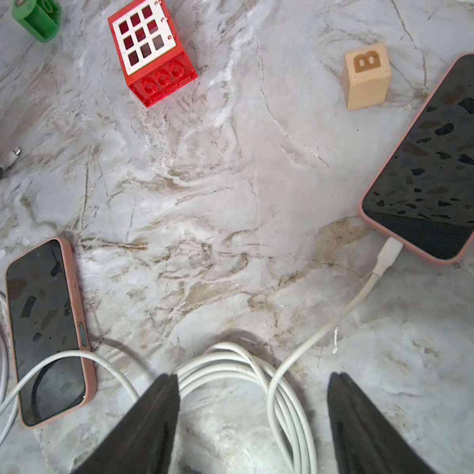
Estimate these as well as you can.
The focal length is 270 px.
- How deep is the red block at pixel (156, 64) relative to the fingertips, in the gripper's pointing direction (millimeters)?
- 228 mm
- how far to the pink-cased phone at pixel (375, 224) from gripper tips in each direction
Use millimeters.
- Right by 86 mm, up by 8 mm, forward by 115 mm
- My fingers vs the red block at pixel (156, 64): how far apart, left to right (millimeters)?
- Left by 96 mm
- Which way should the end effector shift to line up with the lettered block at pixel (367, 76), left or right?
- Right
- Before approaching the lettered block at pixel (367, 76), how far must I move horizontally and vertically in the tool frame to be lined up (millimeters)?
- Right by 82 mm, up by 98 mm
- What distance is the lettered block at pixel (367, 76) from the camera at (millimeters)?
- 200 mm
